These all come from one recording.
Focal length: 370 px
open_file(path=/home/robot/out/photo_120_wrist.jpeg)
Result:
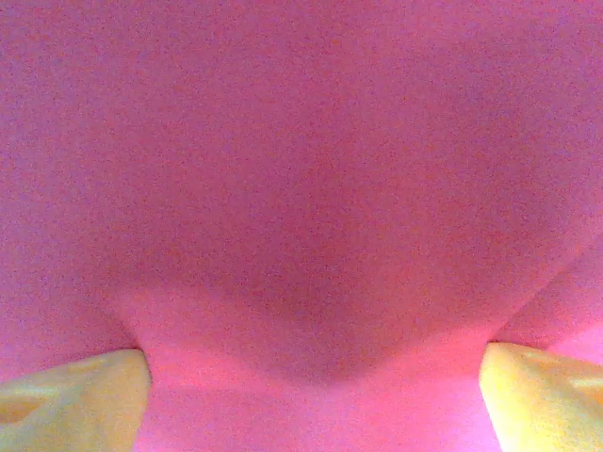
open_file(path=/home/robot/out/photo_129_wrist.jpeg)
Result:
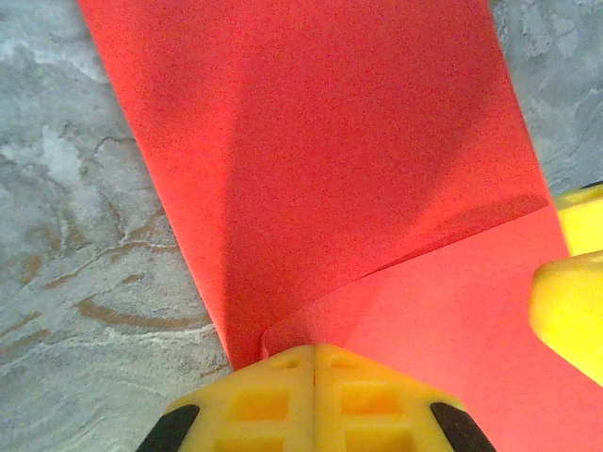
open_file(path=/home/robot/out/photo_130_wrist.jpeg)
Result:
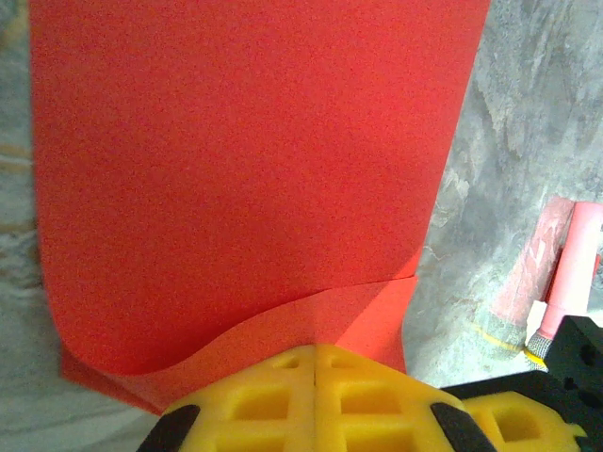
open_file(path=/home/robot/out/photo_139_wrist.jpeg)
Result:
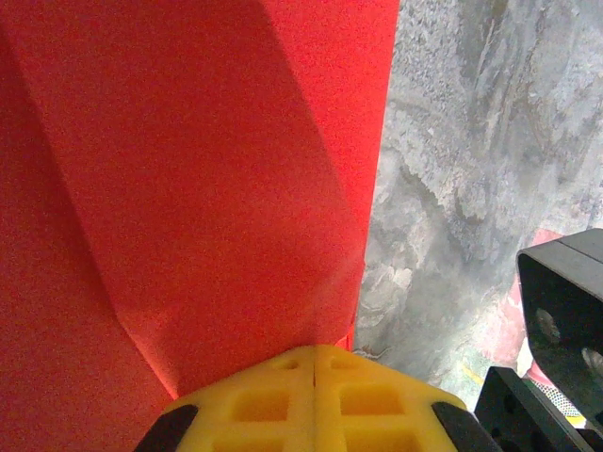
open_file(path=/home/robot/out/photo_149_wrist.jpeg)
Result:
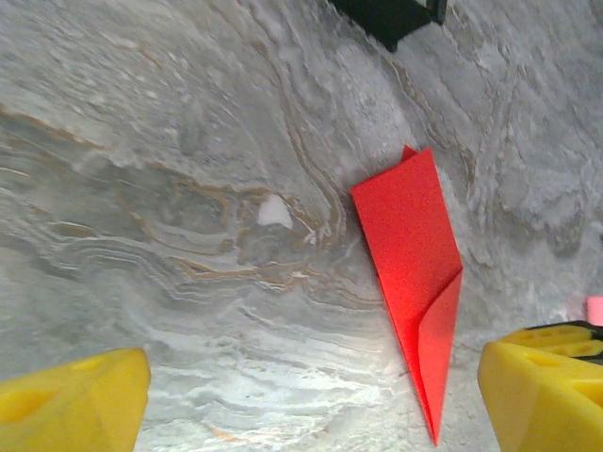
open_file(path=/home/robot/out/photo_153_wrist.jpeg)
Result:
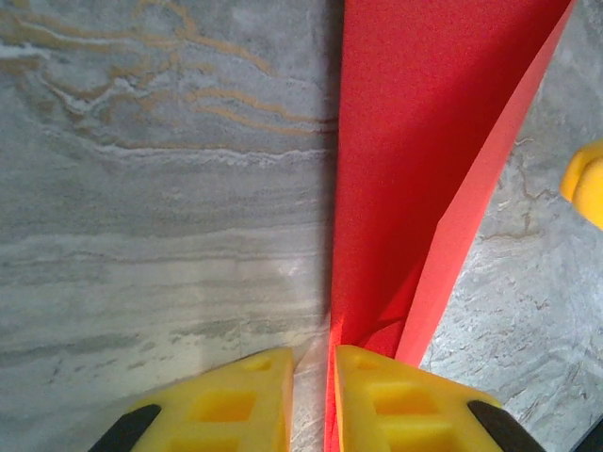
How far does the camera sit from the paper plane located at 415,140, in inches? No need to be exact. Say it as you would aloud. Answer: Four inches
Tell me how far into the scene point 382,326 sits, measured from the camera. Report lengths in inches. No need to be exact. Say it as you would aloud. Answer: Four inches
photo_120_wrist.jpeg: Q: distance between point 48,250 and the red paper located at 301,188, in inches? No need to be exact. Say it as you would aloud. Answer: Two inches
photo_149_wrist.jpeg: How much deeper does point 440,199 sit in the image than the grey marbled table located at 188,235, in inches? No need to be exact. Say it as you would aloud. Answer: Four inches
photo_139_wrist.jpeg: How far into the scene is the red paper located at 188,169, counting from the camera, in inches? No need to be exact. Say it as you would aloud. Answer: Two inches
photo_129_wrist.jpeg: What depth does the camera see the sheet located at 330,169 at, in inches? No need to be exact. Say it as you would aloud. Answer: Three inches
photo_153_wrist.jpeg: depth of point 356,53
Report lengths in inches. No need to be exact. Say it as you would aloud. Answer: Three inches
